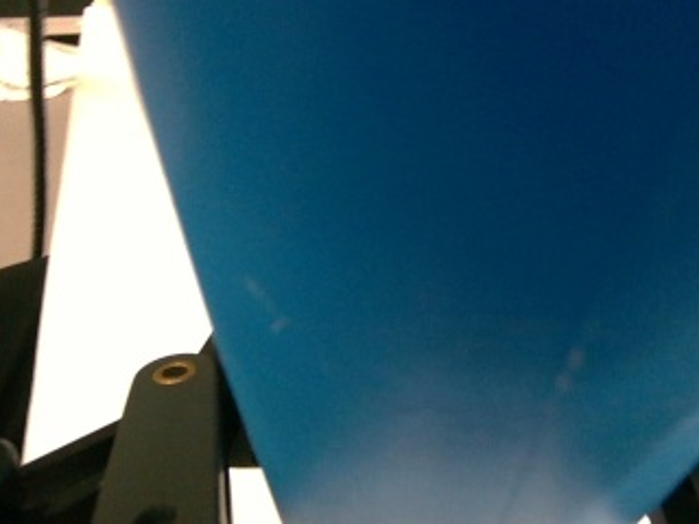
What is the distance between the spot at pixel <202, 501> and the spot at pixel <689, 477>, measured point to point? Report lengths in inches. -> around 2.7 inches
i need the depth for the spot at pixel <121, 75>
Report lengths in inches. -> around 14.8 inches
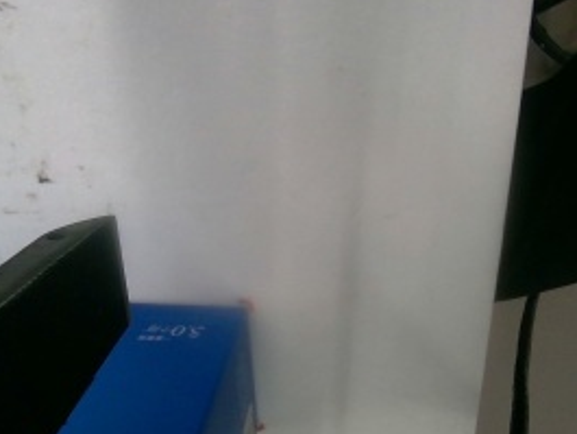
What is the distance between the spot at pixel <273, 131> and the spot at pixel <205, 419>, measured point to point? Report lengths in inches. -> around 5.6 inches
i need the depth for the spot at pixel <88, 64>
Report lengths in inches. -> around 9.7 inches
